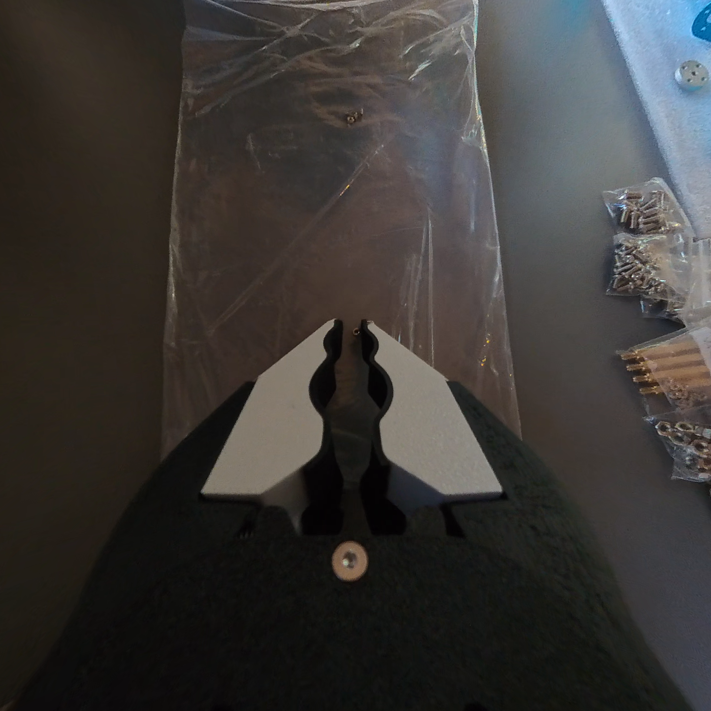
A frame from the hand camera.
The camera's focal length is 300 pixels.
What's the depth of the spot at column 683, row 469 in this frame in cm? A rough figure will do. It's about 15 cm away.
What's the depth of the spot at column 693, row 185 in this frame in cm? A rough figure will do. It's about 18 cm away.
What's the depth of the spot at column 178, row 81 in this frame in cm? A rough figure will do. It's about 17 cm away.
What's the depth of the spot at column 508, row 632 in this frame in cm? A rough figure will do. It's about 4 cm away.
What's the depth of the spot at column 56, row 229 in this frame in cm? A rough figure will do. It's about 15 cm away.
